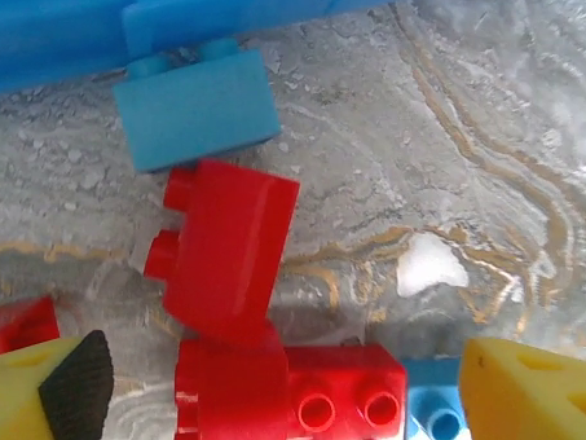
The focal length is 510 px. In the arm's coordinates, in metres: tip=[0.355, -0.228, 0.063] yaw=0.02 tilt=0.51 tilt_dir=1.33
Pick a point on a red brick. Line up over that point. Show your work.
Red brick: pixel (229, 243)
Spot straight below the gripper: (269, 337)
Offset right in the image ≈ -0.010 m
Offset up in the image ≈ 0.022 m
Image right, in the arm's axes = (cos(yaw), sin(yaw)) = (cos(0.02), sin(0.02)) = (1.000, 0.020)
Image up, in the arm's axes = (-sin(yaw), cos(yaw)) = (-0.020, 1.000)
Move = offset right · image right + offset up · image up = -0.010 · (1.000, 0.020) + 0.022 · (-0.020, 1.000) = (-0.010, 0.022) m
Target = tip + move = (0.355, -0.228) + (-0.010, 0.022) = (0.345, -0.206) m
Length of the move = √((-0.010)² + 0.022²) = 0.024 m
Lined up before moving (within 0.02 m)? 0.024 ≥ 0.02, so no
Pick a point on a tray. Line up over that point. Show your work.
Tray: pixel (9, 18)
Spot straight below the gripper: (269, 337)
Offset right in the image ≈ -0.046 m
Offset up in the image ≈ 0.060 m
Image right, in the arm's axes = (cos(yaw), sin(yaw)) = (cos(0.02), sin(0.02)) = (1.000, 0.020)
Image up, in the arm's axes = (-sin(yaw), cos(yaw)) = (-0.020, 1.000)
Move = offset right · image right + offset up · image up = -0.046 · (1.000, 0.020) + 0.060 · (-0.020, 1.000) = (-0.047, 0.059) m
Target = tip + move = (0.355, -0.228) + (-0.047, 0.059) = (0.308, -0.169) m
Length of the move = √((-0.047)² + 0.059²) = 0.075 m
Lined up before moving (within 0.02 m)? 0.075 ≥ 0.02, so no
